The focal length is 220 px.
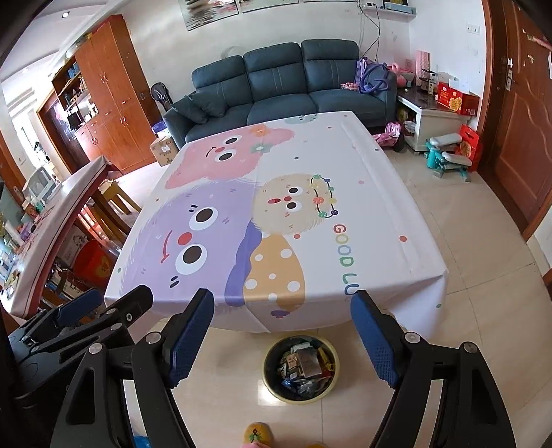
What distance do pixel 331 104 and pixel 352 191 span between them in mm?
1512

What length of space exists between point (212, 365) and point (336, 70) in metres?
2.52

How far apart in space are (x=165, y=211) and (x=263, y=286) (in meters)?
0.34

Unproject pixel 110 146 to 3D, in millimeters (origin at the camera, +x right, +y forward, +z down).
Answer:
(-2318, 2327, -1140)

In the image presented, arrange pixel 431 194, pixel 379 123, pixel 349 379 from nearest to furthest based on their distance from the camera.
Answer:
pixel 349 379
pixel 431 194
pixel 379 123

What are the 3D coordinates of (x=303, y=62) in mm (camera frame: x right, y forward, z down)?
(265, 1786, -1647)

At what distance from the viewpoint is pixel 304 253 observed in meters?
0.33

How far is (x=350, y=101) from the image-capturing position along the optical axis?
1547mm

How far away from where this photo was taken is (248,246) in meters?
0.36

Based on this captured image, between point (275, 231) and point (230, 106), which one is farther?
point (230, 106)

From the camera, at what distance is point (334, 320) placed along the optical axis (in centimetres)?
36.1

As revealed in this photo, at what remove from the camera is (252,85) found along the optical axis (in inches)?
76.90

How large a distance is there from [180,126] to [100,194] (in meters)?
0.93

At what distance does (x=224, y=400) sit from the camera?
2.240 feet

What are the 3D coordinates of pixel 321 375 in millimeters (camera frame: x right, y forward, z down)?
(147, 588, 491)

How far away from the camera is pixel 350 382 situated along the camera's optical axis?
646 millimetres

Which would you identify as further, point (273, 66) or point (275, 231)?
point (273, 66)

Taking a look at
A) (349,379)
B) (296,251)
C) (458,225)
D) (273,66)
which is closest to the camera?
(296,251)

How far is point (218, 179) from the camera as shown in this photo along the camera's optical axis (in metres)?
0.53

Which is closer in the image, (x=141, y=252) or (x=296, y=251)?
(x=296, y=251)

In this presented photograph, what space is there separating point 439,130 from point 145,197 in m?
2.76

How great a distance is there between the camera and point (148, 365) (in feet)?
0.19

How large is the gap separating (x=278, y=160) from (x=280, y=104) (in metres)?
1.48
